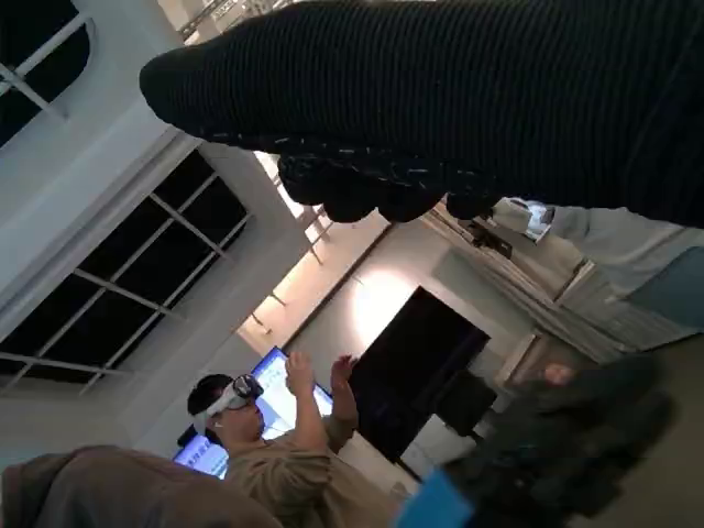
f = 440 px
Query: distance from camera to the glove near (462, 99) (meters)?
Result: 0.061 m
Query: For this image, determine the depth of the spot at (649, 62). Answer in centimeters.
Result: 5.1 cm
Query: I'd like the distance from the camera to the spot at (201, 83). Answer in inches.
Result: 3.0 in
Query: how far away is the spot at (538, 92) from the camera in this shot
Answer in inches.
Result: 2.2 in
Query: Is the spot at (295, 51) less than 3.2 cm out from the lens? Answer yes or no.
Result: No
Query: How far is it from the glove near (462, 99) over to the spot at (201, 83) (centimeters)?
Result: 4.5 cm
